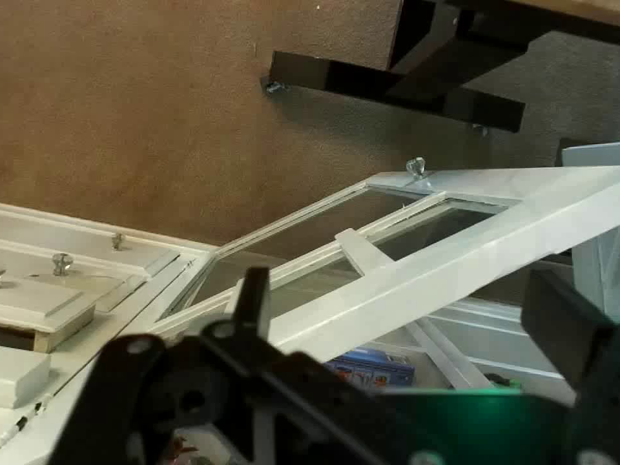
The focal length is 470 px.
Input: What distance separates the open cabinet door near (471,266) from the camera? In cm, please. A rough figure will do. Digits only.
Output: 30
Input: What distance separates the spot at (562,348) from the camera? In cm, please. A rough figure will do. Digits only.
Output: 14
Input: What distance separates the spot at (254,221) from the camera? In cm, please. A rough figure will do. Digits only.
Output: 124
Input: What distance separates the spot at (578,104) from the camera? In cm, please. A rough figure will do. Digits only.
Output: 124
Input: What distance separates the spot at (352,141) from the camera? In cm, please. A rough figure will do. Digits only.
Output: 122
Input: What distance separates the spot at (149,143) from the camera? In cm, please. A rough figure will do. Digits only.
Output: 120
